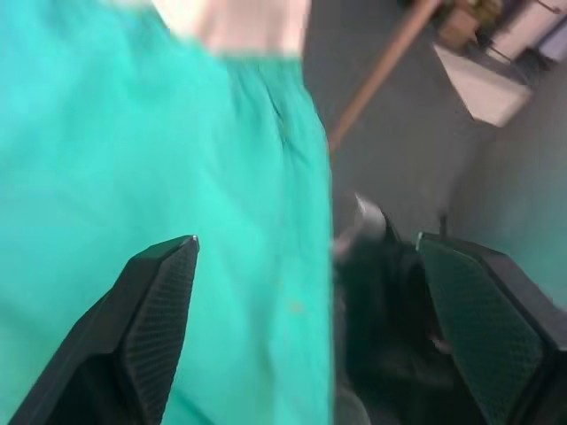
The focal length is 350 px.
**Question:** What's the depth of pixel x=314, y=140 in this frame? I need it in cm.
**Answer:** From the viewpoint of this photo, pixel x=314, y=140 is 24 cm away.

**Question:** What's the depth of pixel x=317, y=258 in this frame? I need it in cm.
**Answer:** From the viewpoint of this photo, pixel x=317, y=258 is 20 cm away.

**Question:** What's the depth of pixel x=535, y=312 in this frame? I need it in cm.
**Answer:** From the viewpoint of this photo, pixel x=535, y=312 is 6 cm away.

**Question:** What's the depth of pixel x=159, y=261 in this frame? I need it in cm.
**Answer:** From the viewpoint of this photo, pixel x=159, y=261 is 8 cm away.

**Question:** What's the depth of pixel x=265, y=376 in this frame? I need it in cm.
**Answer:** From the viewpoint of this photo, pixel x=265, y=376 is 14 cm away.

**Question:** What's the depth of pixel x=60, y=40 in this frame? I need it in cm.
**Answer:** From the viewpoint of this photo, pixel x=60, y=40 is 18 cm away.

